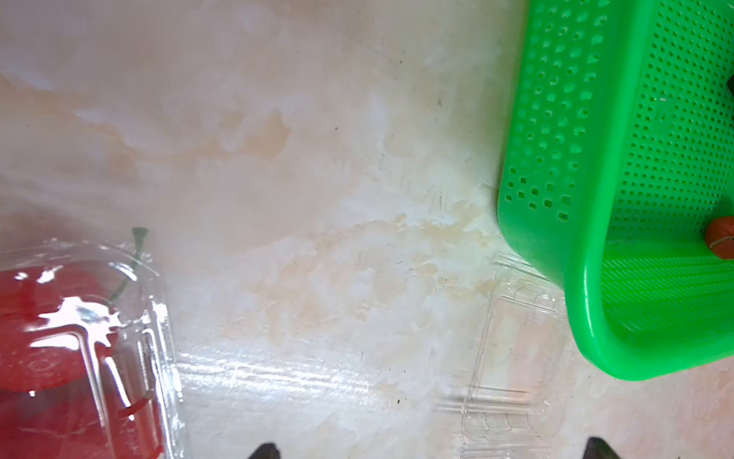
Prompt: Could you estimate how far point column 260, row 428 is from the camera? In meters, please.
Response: 0.220 meters

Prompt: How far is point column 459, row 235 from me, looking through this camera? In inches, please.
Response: 9.6 inches

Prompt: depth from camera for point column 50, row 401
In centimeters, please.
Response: 15.4 centimeters

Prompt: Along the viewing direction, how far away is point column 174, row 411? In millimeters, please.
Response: 201 millimeters

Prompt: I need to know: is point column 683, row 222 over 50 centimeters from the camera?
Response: no

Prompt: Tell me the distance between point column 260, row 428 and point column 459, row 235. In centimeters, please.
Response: 14.2 centimeters

